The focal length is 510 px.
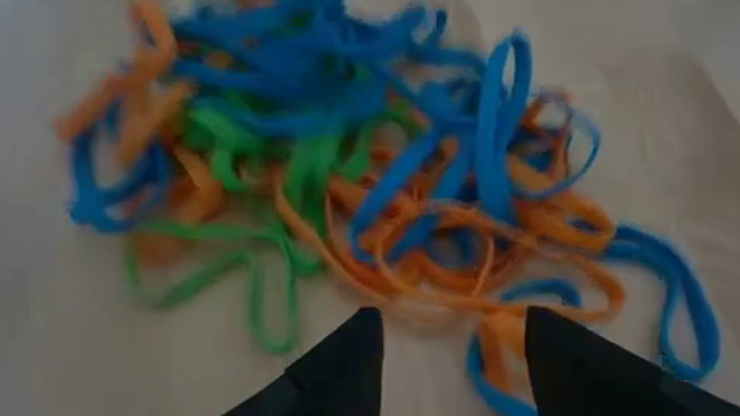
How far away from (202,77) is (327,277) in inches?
2.89

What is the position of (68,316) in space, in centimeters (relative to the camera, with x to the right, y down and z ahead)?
(-9.2, 3.4, 16.2)

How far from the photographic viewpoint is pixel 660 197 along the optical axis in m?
0.171

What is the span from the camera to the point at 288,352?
0.151 meters

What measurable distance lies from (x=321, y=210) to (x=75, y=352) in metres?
0.084

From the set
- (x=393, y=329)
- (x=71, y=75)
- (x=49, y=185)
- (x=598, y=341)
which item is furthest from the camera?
(x=71, y=75)

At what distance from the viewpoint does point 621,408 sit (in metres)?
0.063

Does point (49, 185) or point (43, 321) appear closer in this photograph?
point (43, 321)

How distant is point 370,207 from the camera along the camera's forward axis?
15.4cm

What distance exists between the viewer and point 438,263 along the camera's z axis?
0.508 feet

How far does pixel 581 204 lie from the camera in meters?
0.159

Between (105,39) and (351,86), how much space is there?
125 millimetres

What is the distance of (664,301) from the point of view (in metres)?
0.151

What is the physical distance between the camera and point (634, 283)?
15.4 cm

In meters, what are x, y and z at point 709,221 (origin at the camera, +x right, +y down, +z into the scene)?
(0.117, 0.004, 0.164)

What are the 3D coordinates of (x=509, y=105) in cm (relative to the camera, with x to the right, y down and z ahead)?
(4.8, -3.5, 17.1)

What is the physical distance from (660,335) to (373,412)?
0.105 meters

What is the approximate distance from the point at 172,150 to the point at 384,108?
0.071 meters

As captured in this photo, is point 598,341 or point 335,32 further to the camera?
point 335,32

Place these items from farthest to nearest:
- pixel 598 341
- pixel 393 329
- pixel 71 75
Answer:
pixel 71 75 → pixel 393 329 → pixel 598 341

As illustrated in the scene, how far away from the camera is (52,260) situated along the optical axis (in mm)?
172

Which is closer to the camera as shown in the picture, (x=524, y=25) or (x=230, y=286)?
(x=230, y=286)

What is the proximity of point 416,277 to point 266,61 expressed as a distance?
0.266 ft
